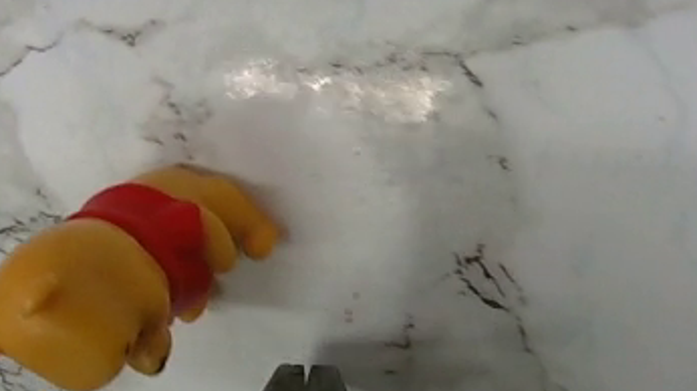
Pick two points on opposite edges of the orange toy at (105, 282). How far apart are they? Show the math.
Real size ≈ 2.6 cm
Edges: (51, 228), (171, 348)
Size in pixels = √((171 − 51)² + (348 − 228)²) = 170 px
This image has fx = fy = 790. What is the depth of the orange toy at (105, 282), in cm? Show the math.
Distance from the camera = focal length × real size ÷ size in pixels = 790 × 2.6 ÷ 170 = 12.1 cm
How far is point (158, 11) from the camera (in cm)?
13.4
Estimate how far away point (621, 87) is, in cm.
11.5
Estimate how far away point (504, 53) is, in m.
0.118
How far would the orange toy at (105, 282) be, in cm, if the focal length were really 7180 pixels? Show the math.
Distance from the camera = focal length × real size ÷ size in pixels = 7180 × 2.6 ÷ 170 = 109.8 cm
